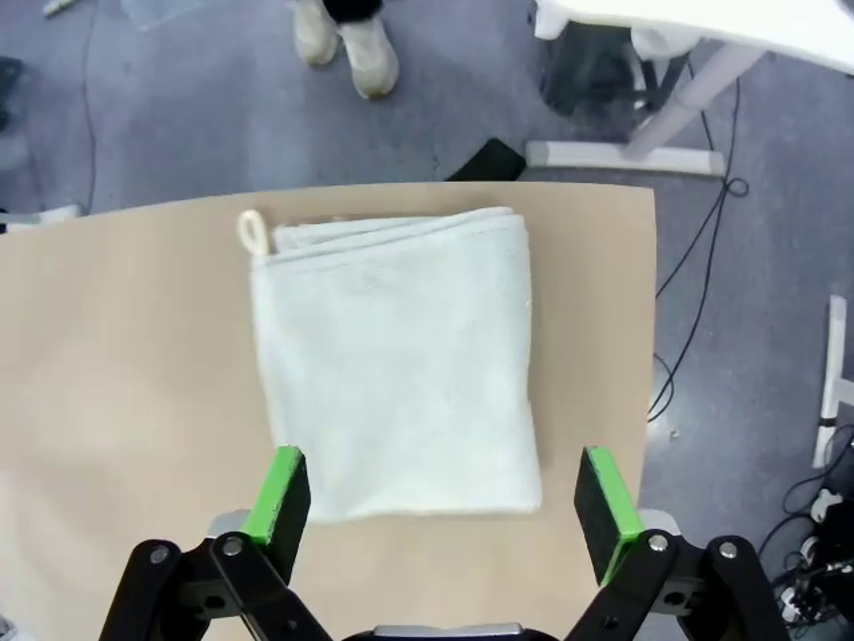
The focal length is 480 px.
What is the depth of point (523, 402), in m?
0.269
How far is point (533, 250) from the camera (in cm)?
29.4
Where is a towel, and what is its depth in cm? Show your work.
Position in the image: (392, 321)
Opposite edges: (383, 219), (398, 511)
Size in pixels = sqrt((398 - 383)^2 + (511 - 219)^2) = 292 px
True size ≈ 18.4 cm
Depth = focal length * true size / size in pixels = 480 * 18.4 / 292 = 30.2 cm
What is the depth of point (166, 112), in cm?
125.3
